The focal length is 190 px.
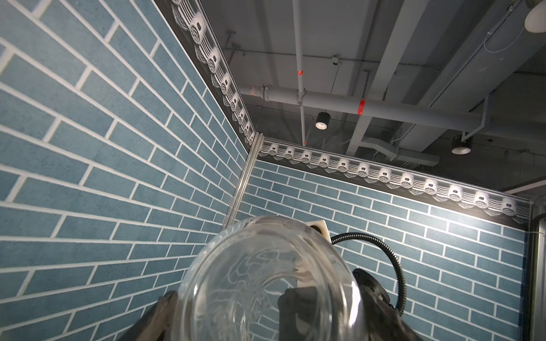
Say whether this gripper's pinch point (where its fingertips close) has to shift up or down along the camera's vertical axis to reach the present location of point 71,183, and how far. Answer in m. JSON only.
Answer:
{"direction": "up", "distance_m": 0.049}

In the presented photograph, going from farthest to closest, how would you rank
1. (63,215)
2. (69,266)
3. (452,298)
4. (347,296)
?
(452,298)
(69,266)
(63,215)
(347,296)

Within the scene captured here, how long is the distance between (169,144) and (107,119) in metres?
0.15

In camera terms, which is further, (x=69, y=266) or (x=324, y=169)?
(x=324, y=169)

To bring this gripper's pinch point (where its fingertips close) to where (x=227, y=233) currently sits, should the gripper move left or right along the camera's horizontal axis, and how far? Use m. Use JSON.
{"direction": "left", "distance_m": 0.019}

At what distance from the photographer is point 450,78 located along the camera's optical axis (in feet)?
7.13

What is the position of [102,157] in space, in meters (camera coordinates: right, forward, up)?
(-0.292, 0.339, 0.043)

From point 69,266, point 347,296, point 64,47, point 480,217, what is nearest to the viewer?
point 347,296

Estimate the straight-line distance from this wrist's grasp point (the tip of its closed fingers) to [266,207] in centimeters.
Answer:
77.5

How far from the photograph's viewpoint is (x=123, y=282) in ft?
1.49

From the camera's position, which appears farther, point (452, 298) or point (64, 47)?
point (452, 298)

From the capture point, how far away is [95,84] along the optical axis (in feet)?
1.00

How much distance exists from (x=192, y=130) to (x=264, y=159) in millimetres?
449

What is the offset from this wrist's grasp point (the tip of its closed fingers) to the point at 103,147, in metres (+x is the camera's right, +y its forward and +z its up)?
(-0.289, 0.242, 0.109)

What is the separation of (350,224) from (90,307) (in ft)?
2.67

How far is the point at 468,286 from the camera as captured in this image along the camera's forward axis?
0.66m

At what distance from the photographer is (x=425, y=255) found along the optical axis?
2.327ft

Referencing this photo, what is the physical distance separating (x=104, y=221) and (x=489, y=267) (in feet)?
3.79

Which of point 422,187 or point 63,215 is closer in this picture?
point 63,215

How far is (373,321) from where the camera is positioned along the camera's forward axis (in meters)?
0.07

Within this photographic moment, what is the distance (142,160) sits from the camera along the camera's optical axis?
1.363 ft

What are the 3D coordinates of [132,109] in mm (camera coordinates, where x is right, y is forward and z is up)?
(-258, 367, 132)

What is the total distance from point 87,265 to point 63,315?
0.287ft

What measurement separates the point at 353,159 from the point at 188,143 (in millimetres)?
692

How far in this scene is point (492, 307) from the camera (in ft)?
2.08

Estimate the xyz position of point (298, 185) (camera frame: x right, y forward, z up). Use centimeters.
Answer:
(14.2, 87.2, -1.2)

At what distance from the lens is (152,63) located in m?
0.38
